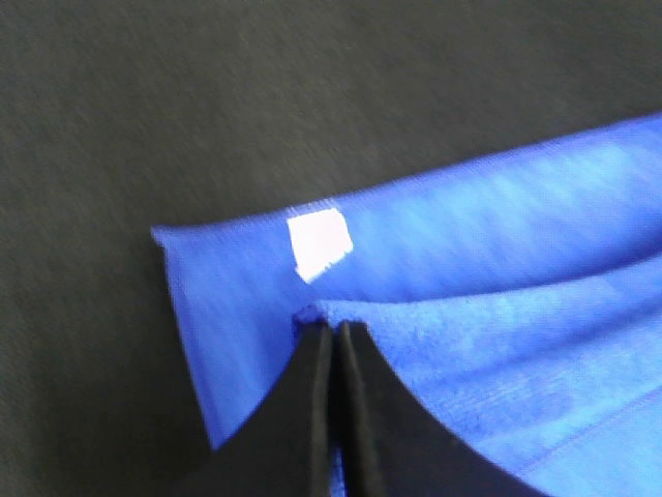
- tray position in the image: not in this picture
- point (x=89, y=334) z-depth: 8.1 inches
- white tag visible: yes
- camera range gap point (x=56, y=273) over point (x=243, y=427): 5.3 inches
